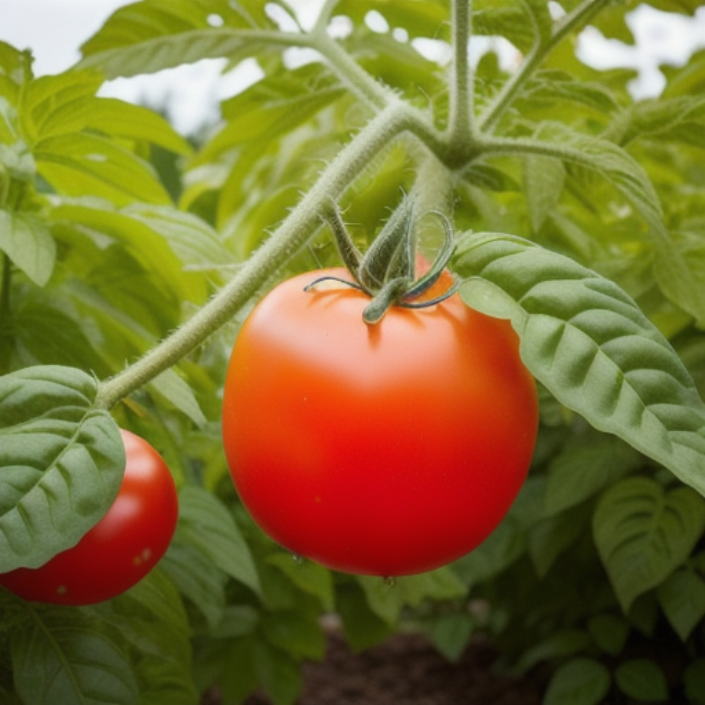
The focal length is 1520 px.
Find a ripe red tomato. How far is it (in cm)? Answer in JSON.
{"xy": [375, 428], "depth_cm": 34.4}
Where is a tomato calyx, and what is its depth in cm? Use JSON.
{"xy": [393, 263], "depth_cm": 36.6}
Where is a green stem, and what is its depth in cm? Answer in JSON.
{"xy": [265, 256], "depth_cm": 37.1}
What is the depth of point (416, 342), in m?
0.350
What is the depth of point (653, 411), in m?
0.338
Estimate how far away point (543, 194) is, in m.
0.490
